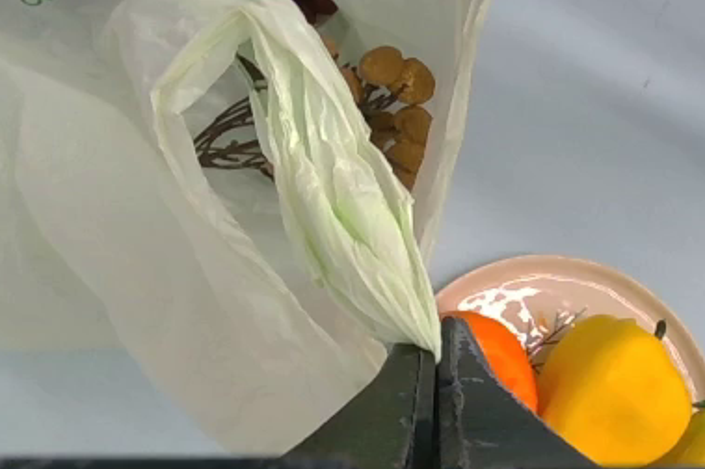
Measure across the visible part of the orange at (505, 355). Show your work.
True span: about 5.3 cm
Endpoints: (474, 313), (537, 398)
Apparent span = sqrt((537 - 474)^2 + (398 - 313)^2) = 106 px
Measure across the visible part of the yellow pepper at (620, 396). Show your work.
True span: about 7.3 cm
Endpoints: (559, 345), (674, 441)
Apparent span = sqrt((674 - 559)^2 + (441 - 345)^2) = 150 px
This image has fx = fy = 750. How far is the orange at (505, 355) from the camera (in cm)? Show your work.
Distance = focal length * true span / apparent span = 750 * 5.3 / 106 = 37.5 cm
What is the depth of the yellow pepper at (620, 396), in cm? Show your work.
Distance = focal length * true span / apparent span = 750 * 7.3 / 150 = 36.5 cm
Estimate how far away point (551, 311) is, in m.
0.43
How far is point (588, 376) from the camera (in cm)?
35.8
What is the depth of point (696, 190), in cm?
47.4
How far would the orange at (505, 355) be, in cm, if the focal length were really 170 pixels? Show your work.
Distance = focal length * true span / apparent span = 170 * 5.3 / 106 = 8.5 cm
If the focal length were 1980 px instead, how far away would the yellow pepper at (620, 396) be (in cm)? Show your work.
Distance = focal length * true span / apparent span = 1980 * 7.3 / 150 = 96.4 cm
